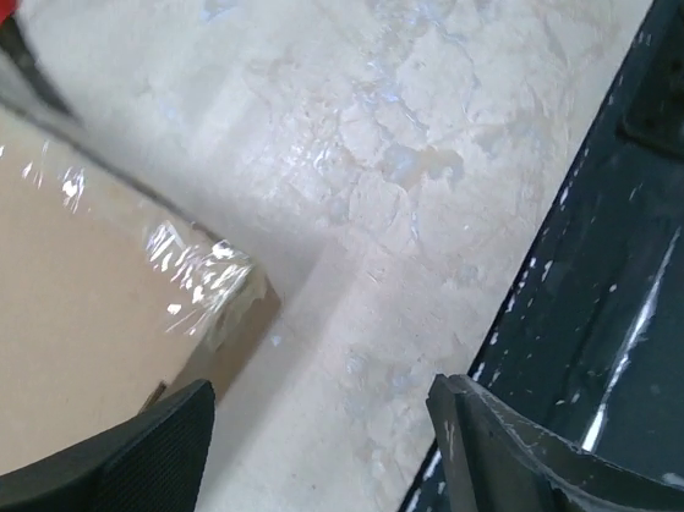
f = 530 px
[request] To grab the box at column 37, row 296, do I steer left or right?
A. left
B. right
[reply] A. left
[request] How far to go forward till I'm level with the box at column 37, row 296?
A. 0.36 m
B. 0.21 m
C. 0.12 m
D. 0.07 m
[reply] D. 0.07 m
